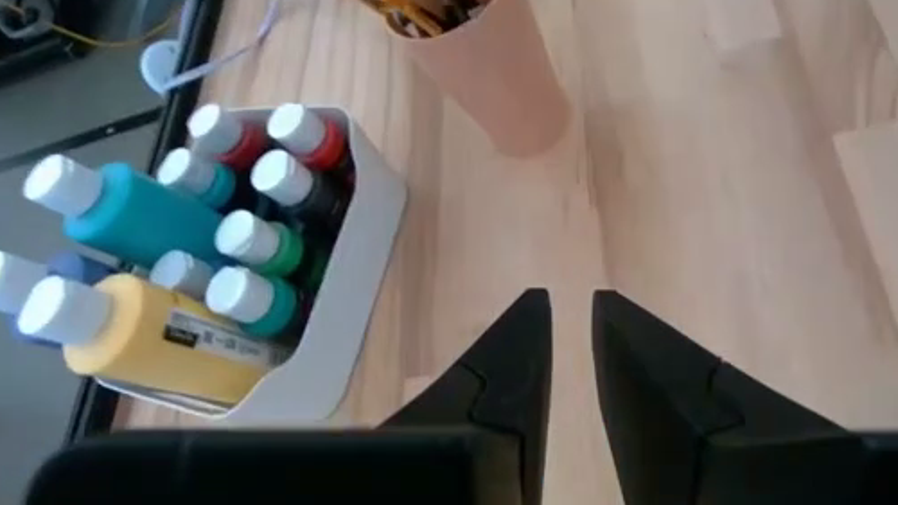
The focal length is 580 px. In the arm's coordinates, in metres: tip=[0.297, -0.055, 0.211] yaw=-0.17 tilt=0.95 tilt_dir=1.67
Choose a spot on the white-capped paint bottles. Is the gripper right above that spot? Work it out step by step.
White-capped paint bottles: pixel (169, 256)
Spot straight below the gripper: (695, 478)
Gap right in the image ≈ -0.267 m
Gap up in the image ≈ 0.115 m
Image right, in the arm's axes = (cos(yaw), sin(yaw)) = (cos(-0.17), sin(-0.17)) = (0.986, -0.169)
Image up, in the arm's axes = (-sin(yaw), cos(yaw)) = (0.169, 0.986)
Move = gap right × image right + gap up × image up = -0.267 × (0.986, -0.169) + 0.115 × (0.169, 0.986) = (-0.244, 0.159) m
Target = tip + move = (0.297, -0.055) + (-0.244, 0.159) = (0.053, 0.104) m
Distance to move = √((-0.244)² + 0.159²) = 0.291 m
Lined up (within 0.02 m)? 0.291 ≥ 0.02, so no
